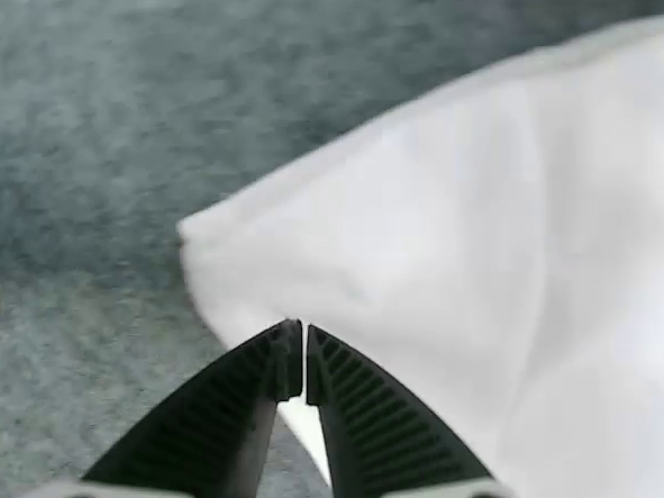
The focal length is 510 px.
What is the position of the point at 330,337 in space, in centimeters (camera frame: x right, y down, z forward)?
(0.0, 2.2, 12.5)

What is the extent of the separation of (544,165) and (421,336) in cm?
5.9

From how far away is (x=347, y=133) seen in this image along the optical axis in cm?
13.0

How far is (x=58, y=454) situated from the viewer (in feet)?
0.588

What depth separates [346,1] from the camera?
0.117m

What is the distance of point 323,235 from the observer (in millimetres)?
143

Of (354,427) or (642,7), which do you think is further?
(642,7)

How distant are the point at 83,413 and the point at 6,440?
32 mm

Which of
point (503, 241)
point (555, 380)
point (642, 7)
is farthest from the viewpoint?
point (555, 380)

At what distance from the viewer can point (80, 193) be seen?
13.7cm

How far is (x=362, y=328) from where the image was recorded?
0.487 ft

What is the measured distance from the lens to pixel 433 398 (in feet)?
0.532

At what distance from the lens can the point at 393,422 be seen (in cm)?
9.5

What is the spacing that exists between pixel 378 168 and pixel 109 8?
0.073 metres

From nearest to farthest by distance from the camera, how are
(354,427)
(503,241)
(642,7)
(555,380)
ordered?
(354,427) < (642,7) < (503,241) < (555,380)

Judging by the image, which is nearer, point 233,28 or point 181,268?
point 233,28

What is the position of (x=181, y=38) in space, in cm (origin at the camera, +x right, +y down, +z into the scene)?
(-3.5, -4.9, 12.0)

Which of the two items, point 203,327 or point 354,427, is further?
point 203,327

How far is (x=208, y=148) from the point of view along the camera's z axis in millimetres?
132

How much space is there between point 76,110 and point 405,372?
116mm

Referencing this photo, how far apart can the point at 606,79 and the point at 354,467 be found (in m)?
0.107

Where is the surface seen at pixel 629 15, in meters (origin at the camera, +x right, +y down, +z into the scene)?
(0.069, -0.054, 0.117)

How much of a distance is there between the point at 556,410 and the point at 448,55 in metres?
0.120
